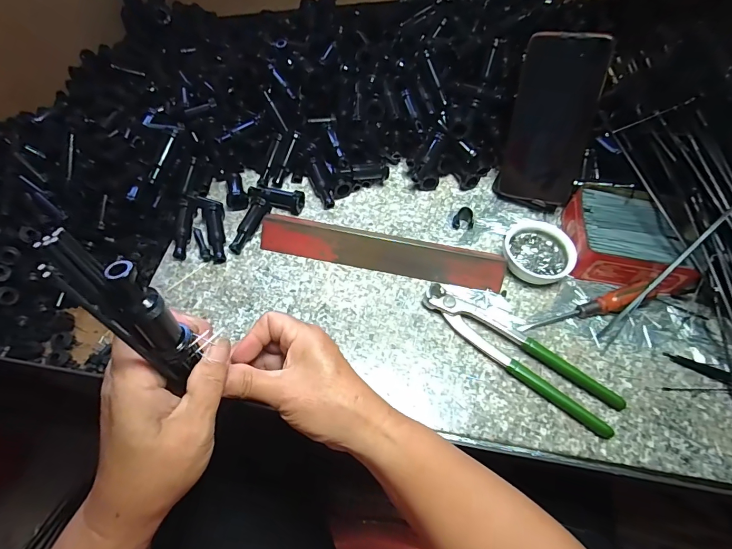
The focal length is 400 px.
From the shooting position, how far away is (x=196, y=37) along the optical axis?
2.020 ft

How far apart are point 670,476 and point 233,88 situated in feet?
2.010

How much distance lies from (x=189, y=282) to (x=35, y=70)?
393mm

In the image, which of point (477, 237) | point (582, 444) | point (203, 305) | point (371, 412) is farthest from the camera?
point (477, 237)

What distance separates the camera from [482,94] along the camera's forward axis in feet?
1.572

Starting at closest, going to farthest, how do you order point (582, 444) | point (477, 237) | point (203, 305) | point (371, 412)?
point (371, 412), point (582, 444), point (203, 305), point (477, 237)

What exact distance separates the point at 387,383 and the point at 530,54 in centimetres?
36.2

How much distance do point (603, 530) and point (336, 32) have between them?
0.747 m

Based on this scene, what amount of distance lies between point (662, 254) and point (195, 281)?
19.37 inches

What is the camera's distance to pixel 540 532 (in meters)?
0.249

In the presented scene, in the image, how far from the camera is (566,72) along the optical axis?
1.313ft

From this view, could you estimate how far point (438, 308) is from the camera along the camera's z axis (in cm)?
39.5

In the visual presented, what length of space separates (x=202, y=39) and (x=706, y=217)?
0.702 m

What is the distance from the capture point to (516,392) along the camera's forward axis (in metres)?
0.366

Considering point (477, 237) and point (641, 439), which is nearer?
point (641, 439)

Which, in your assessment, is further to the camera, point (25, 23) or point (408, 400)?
point (25, 23)

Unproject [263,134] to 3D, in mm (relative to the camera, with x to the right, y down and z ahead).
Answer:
(-126, -174, 490)

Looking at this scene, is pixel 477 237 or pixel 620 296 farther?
pixel 477 237

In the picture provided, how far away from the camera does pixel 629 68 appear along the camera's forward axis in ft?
1.595

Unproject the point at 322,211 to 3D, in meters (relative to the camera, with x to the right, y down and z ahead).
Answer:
(-0.052, -0.075, 0.471)

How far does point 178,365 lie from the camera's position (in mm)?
230

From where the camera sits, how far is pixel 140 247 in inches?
17.56

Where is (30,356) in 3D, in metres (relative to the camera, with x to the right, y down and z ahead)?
(-0.326, 0.080, 0.386)
